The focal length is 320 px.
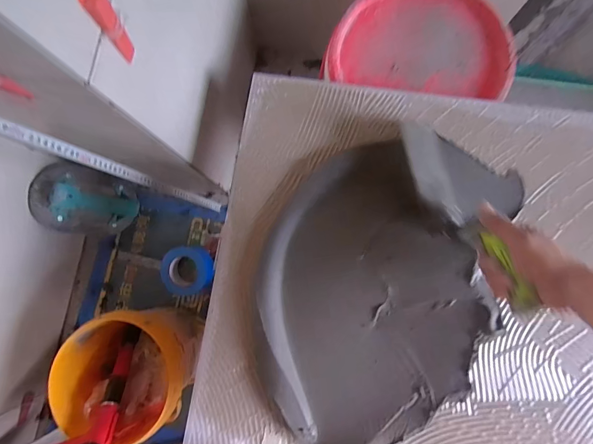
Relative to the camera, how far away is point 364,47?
1.870ft

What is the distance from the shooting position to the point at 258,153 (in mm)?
533

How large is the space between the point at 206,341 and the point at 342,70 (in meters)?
0.508

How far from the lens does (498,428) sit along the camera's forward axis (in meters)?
0.470

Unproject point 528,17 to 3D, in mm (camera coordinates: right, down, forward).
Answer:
(497, -442, 684)

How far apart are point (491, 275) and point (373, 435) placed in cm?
27.6

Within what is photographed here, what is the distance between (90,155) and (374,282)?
510 millimetres

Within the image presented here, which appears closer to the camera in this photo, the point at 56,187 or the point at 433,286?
the point at 433,286

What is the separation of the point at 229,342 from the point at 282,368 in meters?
0.092

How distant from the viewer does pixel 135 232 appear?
0.881 metres

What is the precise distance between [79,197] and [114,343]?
1.148ft

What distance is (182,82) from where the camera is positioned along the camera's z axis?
516mm

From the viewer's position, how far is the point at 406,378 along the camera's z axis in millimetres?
474

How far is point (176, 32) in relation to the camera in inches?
18.92

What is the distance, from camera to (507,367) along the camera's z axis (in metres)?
0.475

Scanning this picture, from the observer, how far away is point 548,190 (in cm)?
50.1

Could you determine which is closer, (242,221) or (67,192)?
(242,221)

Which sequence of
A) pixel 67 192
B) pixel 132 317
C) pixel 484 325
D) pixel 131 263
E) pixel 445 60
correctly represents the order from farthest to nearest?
pixel 131 263
pixel 67 192
pixel 132 317
pixel 445 60
pixel 484 325

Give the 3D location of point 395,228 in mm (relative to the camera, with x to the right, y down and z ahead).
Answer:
(149, 9, 489)

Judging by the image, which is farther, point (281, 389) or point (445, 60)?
point (445, 60)

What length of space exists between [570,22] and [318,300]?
804 millimetres

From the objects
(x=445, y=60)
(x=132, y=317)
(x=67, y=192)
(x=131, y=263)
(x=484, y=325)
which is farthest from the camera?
(x=131, y=263)

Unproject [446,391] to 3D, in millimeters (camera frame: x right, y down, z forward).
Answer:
(209, 237, 459)
